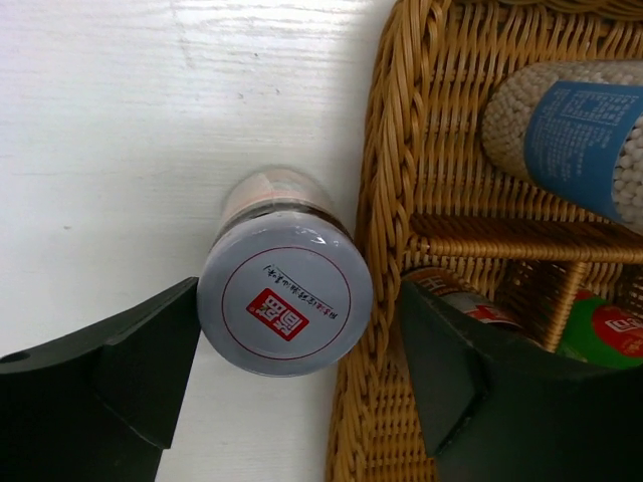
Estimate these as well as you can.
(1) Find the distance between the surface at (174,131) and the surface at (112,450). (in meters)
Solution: 0.155m
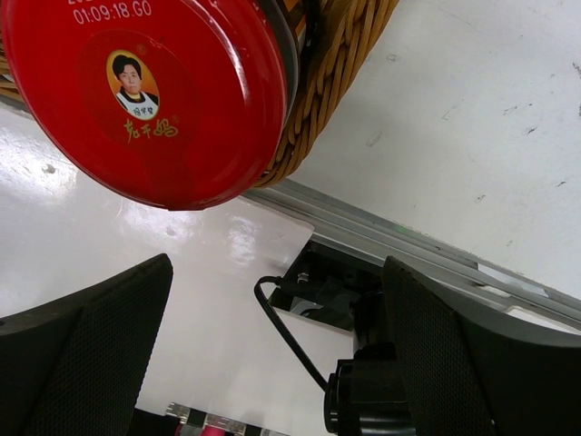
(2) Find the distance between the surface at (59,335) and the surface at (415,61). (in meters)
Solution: 0.209m
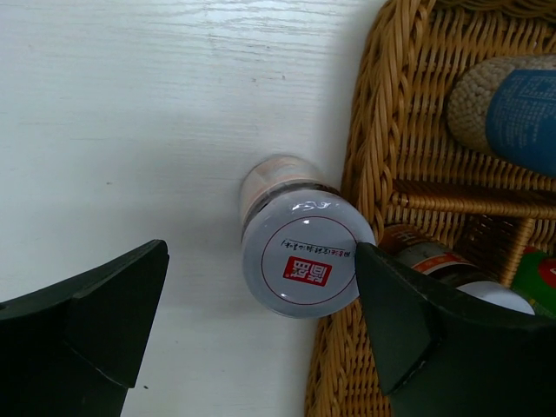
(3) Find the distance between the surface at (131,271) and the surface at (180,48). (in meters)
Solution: 0.146m
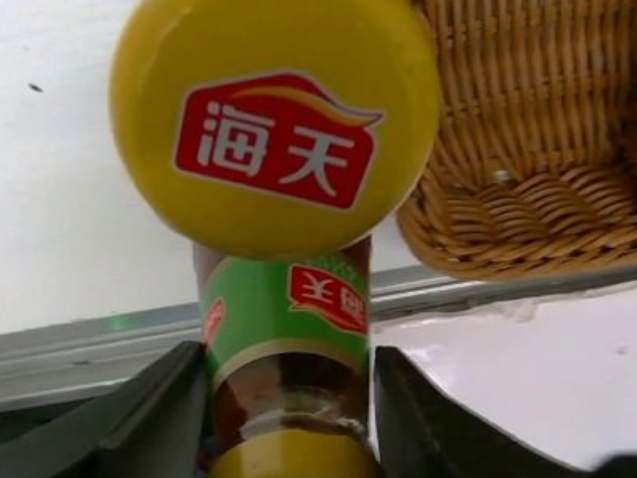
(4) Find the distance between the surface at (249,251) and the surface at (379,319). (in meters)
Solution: 0.262m
